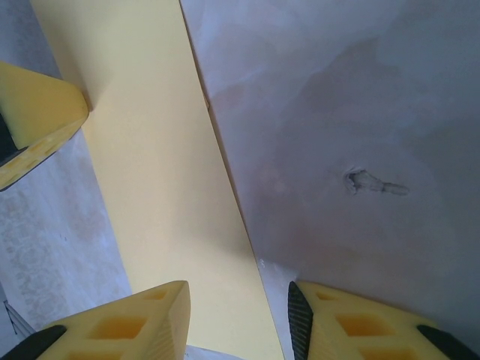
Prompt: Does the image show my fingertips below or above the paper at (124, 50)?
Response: In the image, the fingertips are below the paper at (124, 50).

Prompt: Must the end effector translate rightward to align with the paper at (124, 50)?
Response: No

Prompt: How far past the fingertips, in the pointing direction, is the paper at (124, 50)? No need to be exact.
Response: 6 cm more.

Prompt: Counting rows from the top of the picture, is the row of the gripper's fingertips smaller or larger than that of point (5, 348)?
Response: The row number is smaller for the gripper's fingertips.

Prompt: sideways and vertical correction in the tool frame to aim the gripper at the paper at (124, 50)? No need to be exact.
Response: The gripper should go 5 cm to the left and 7 cm up.

